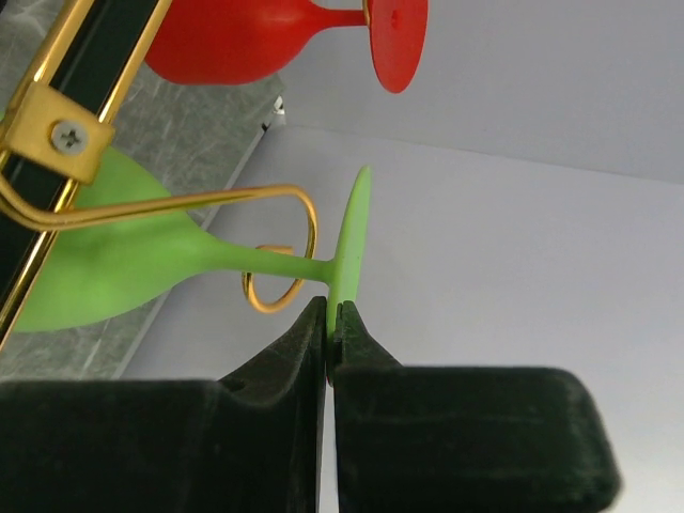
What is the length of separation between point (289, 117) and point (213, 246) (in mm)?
510

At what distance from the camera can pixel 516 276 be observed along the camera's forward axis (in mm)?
429

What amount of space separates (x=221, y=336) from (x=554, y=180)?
0.42m

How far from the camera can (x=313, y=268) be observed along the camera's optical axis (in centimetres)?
14.2

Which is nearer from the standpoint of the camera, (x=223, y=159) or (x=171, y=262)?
(x=171, y=262)

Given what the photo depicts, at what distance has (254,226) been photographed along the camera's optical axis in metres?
0.55

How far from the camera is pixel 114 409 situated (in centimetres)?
3.2

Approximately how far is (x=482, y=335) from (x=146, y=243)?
0.35 m

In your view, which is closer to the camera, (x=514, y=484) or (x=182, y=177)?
(x=514, y=484)

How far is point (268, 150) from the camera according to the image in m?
0.60

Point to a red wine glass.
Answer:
(246, 37)

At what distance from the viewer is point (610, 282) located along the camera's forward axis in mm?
401

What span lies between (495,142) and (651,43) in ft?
0.57

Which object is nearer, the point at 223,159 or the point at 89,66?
the point at 89,66

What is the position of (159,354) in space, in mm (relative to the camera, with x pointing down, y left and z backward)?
(120, 227, -499)

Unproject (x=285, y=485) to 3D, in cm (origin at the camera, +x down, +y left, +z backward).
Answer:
(3.3, 0.9, -6.0)

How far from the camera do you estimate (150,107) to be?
1.352 ft

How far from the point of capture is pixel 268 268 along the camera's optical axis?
142 mm

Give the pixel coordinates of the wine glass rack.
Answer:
(64, 140)
